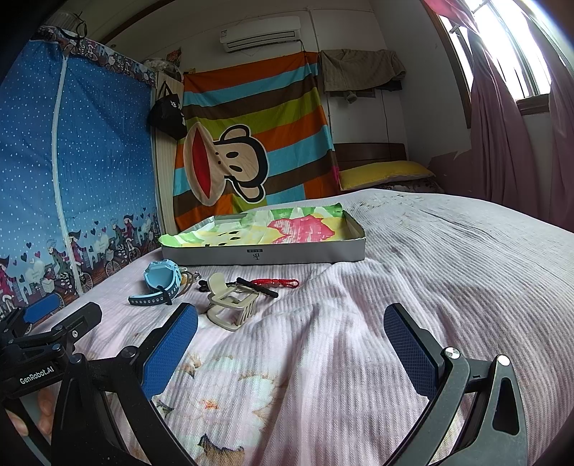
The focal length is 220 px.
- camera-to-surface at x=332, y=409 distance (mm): 103
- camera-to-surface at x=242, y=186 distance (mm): 1558
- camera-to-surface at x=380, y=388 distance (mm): 112
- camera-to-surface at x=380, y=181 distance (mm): 1246
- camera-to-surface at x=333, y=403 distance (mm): 108
